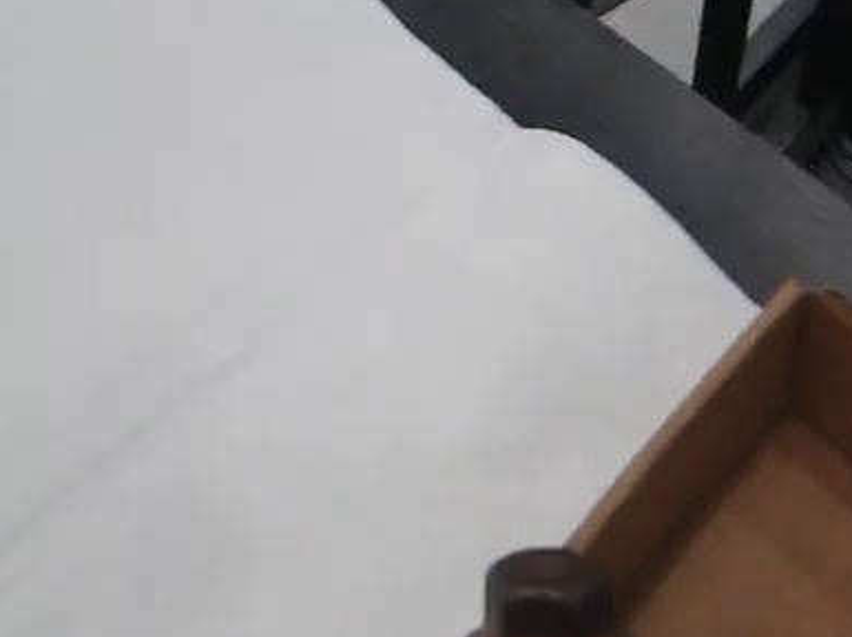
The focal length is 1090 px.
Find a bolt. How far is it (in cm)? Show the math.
Pixel: (545, 609)
Endpoints: (485, 600), (614, 600)
Apparent span = 614 - 485 = 129 px
Physical span: about 1.3 cm
Depth = focal length * physical span / apparent span = 1090 * 1.3 / 129 = 11.0 cm
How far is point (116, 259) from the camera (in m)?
0.35
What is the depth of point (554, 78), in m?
0.42
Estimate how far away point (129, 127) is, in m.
0.39
